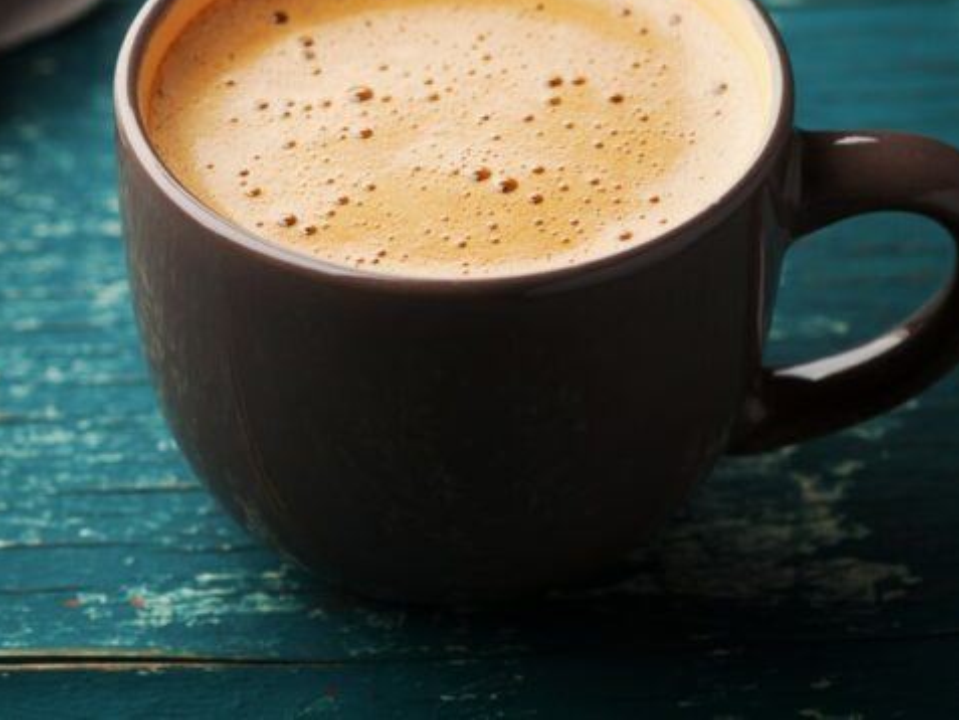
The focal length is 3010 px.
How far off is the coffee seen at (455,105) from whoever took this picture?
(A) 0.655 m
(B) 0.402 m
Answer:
(B)
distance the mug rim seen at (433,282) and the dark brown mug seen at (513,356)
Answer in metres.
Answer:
0.014 m
